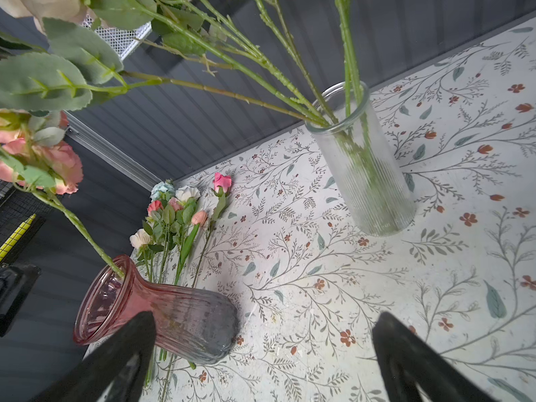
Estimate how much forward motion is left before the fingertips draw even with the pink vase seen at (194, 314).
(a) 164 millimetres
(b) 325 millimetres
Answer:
(a) 164 millimetres
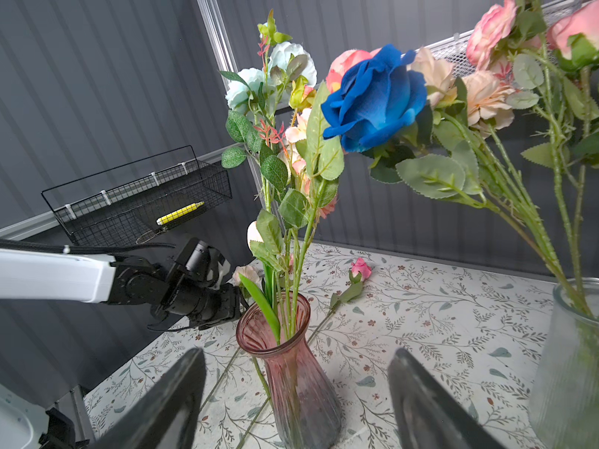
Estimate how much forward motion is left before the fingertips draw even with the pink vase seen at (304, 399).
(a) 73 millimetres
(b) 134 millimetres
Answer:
(b) 134 millimetres
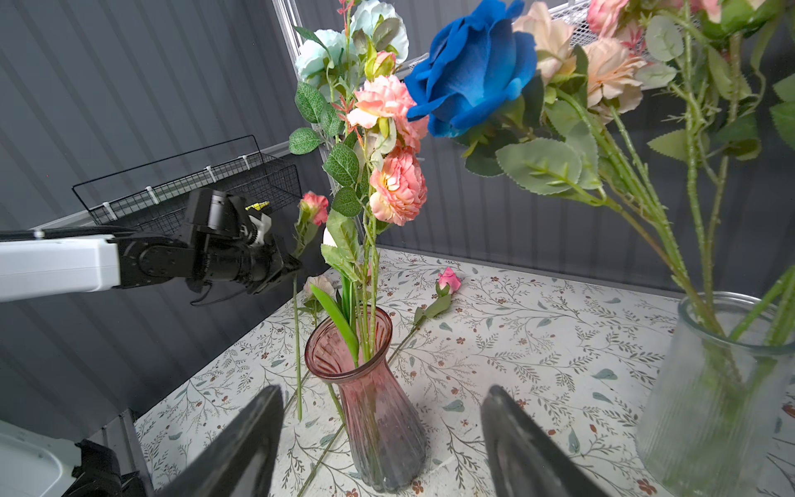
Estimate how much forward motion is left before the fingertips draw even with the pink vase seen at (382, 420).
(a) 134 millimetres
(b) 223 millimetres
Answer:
(a) 134 millimetres
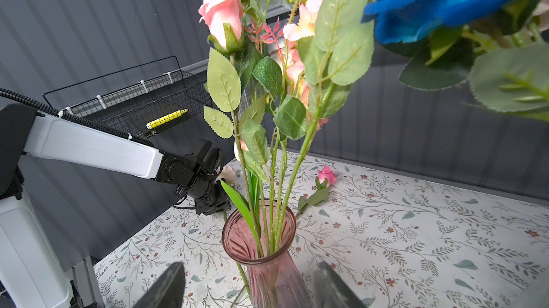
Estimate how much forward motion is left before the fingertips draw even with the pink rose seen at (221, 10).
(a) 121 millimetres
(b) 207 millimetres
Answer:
(b) 207 millimetres
